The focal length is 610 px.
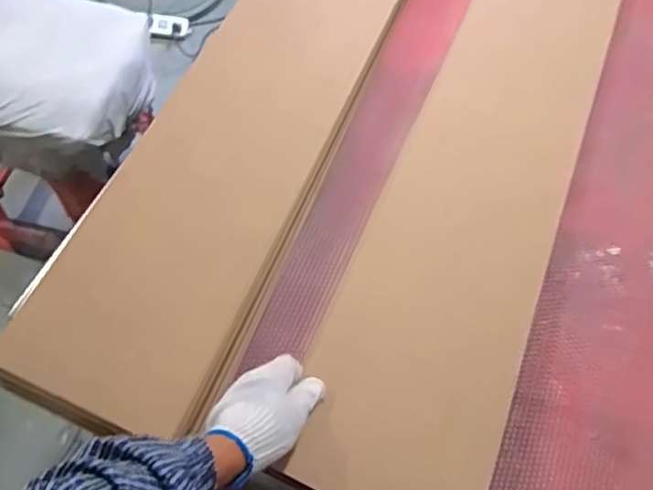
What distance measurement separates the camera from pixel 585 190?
82.2 cm

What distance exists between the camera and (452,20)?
0.923 metres

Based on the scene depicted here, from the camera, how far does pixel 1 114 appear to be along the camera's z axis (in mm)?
1037

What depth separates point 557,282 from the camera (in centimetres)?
75.9

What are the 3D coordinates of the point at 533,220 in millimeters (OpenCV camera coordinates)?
(254, -32, 760)

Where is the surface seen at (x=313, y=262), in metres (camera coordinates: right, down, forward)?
(-0.017, 0.020, 0.758)

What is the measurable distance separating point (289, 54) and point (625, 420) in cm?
59.1

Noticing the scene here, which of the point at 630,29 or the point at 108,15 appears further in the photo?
the point at 108,15

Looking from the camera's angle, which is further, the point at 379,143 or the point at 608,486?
the point at 379,143

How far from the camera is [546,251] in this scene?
2.405 ft

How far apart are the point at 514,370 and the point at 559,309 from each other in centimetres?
12.1

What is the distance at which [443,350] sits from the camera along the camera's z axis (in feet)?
2.197

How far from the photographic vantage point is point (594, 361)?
0.721m

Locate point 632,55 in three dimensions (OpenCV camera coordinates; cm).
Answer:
(46.8, -29.2, 92.0)

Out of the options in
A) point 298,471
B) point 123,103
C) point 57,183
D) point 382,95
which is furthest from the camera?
point 57,183

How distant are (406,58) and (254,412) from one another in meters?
0.566

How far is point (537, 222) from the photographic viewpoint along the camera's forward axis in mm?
759

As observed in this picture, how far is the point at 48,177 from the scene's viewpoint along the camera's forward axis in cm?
118.0

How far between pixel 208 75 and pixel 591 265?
534mm

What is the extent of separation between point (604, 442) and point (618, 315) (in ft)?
0.481

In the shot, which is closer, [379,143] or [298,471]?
[298,471]

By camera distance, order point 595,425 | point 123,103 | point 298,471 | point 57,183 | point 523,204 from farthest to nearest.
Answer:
point 57,183 > point 123,103 > point 523,204 > point 595,425 > point 298,471

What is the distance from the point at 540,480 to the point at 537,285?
7.96 inches
